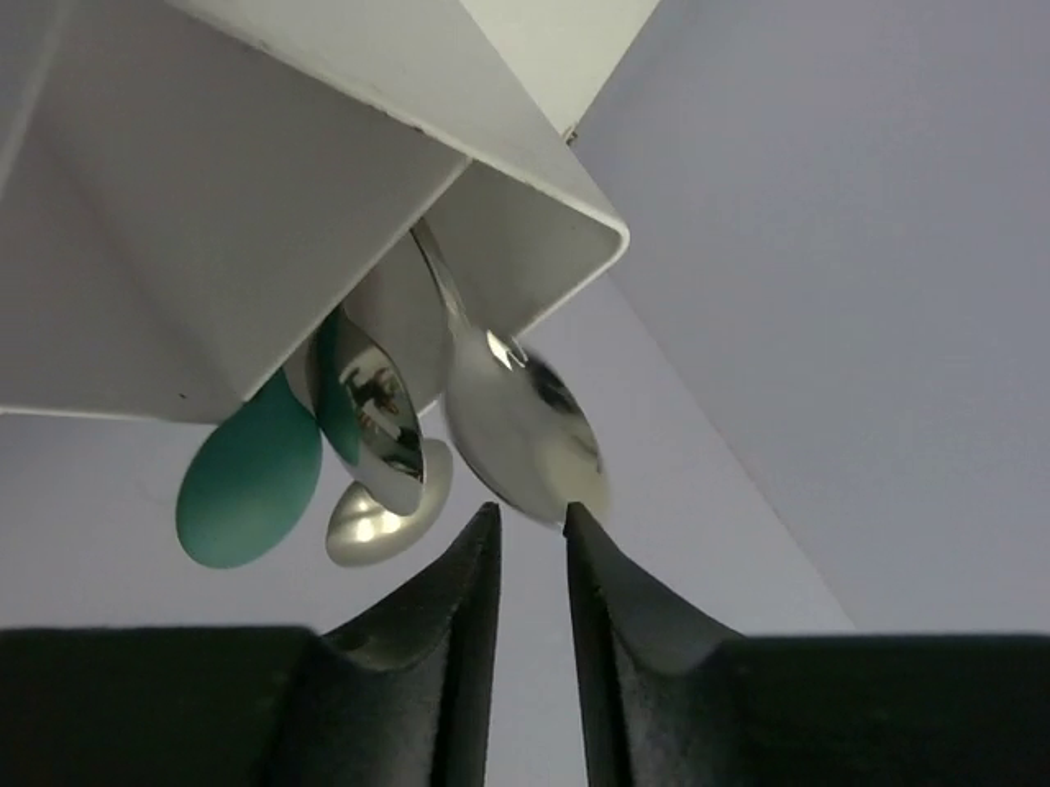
Input: width of the teal spoon bowl near 250,482?
Output: Approx. 4.1 cm
Input: Can you measure the silver spoon near 519,427 to the teal spoon bowl near 250,482?
Output: Approx. 6.5 cm
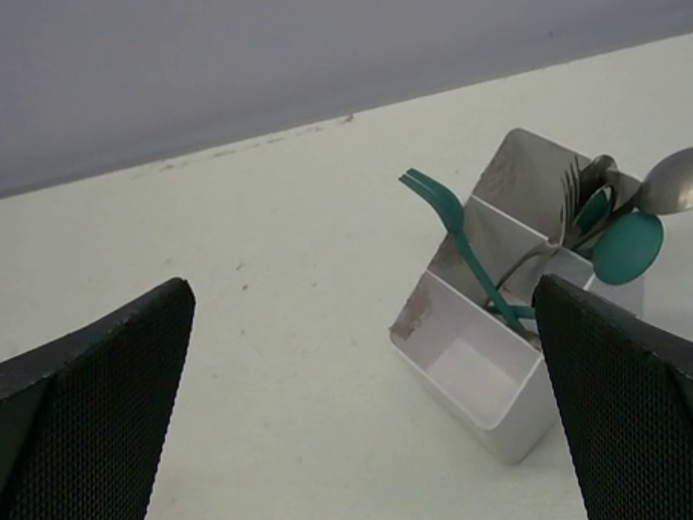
Input: width of the teal spoon near 627,248?
Output: Approx. 2.8 cm
Input: Can you measure the white three-part container near 478,369 to the teal spoon near 627,248?
Output: Approx. 16.8 cm
